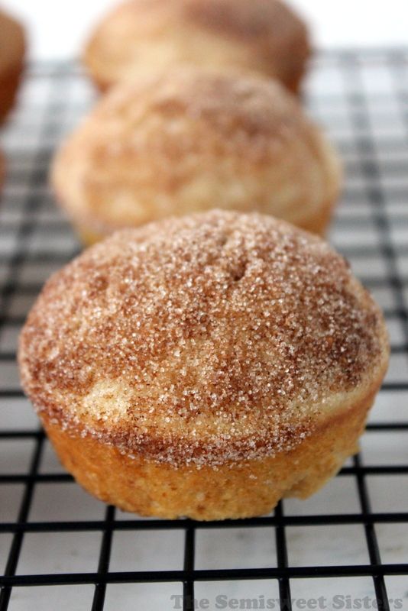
The physical width of the cinnamon sugar muffin at pixel (205,363) comes out to 0.07 metres.
In terms of distance to the camera, between the blurred muffin in background at pixel (195,155) and the cinnamon sugar muffin at pixel (205,363) the larger belongs to the blurred muffin in background.
The object referred to as the blurred muffin in background at pixel (195,155) is roughly 0.07 metres long.
Measured point to point, the cinnamon sugar muffin at pixel (205,363) and the blurred muffin in background at pixel (195,155) are 0.09 metres apart.
